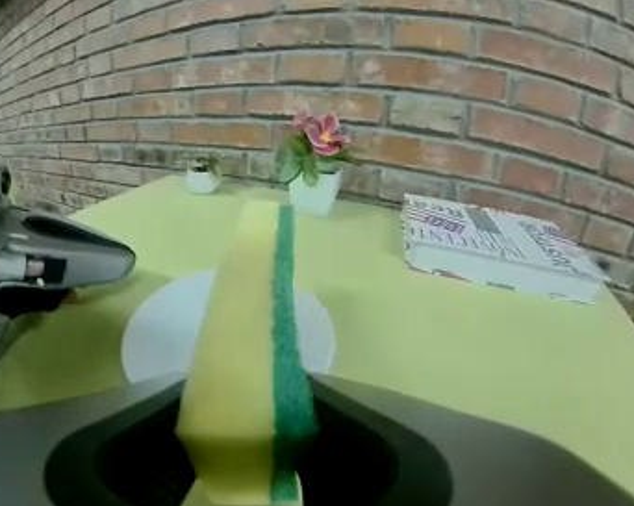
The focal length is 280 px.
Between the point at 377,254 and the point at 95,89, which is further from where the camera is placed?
the point at 95,89

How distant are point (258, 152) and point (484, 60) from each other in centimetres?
39.7

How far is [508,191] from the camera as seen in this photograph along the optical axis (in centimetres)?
40.9

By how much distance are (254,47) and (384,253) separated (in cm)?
39.6

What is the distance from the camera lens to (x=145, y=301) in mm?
198

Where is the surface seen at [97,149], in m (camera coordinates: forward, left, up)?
(0.587, 0.595, 0.289)

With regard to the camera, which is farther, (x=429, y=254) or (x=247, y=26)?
(x=247, y=26)

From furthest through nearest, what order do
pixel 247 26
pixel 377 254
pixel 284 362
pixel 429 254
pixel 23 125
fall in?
pixel 23 125, pixel 247 26, pixel 377 254, pixel 429 254, pixel 284 362

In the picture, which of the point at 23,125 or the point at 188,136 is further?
the point at 23,125

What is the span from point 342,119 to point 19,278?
45.4 cm

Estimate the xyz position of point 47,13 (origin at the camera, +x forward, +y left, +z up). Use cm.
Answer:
(40.8, 75.1, 71.7)

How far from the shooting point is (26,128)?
25.14 inches

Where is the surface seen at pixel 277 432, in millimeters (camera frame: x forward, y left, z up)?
(73, 10, -52)

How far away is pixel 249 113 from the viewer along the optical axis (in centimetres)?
45.7

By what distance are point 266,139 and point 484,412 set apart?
1.576ft

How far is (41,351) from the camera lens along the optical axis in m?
0.144

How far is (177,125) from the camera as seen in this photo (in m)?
0.500

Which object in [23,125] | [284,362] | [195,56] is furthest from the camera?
[23,125]

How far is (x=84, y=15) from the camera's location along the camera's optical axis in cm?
40.5

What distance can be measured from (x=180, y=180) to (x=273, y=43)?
32.0 cm

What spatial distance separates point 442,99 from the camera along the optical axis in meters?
0.377

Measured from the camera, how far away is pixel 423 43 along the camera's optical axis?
0.346 m

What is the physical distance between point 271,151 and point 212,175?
11.8 centimetres
